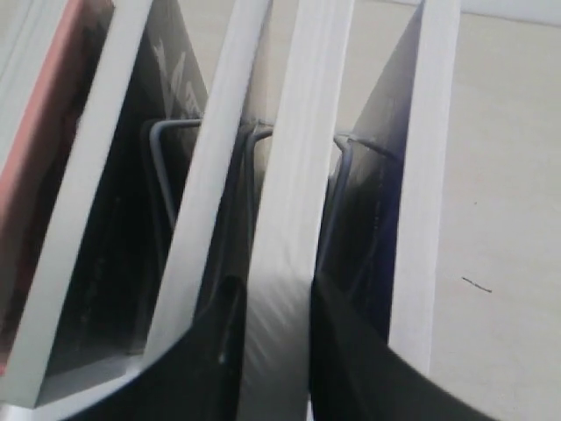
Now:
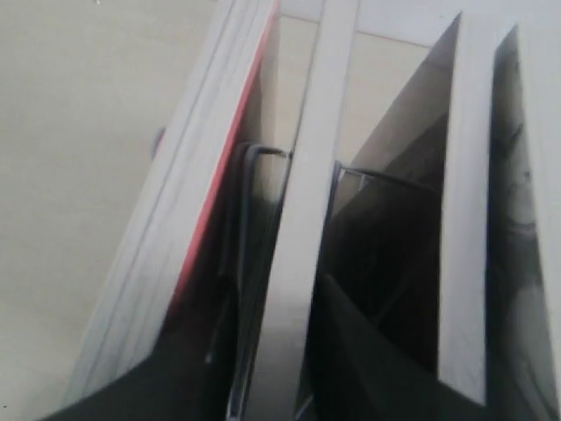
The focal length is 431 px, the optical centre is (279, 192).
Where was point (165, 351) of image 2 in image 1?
on the gripper
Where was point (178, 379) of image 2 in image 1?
on the gripper
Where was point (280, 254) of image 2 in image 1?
[59, 208]
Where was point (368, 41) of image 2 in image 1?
out of view
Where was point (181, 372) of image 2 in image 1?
on the gripper
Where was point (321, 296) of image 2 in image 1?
on the gripper
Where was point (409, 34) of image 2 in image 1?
out of view
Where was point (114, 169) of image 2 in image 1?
hidden
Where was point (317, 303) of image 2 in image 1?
on the gripper
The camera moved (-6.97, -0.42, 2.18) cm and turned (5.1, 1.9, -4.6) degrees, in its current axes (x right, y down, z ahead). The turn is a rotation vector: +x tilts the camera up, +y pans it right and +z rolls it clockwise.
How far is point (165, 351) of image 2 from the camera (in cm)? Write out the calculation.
Match in image 1: it moves with the camera, so can't triangulate
Estimated depth: about 7.8 cm
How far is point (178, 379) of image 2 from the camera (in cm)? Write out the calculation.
Match in image 1: it moves with the camera, so can't triangulate
Estimated depth: about 6.9 cm
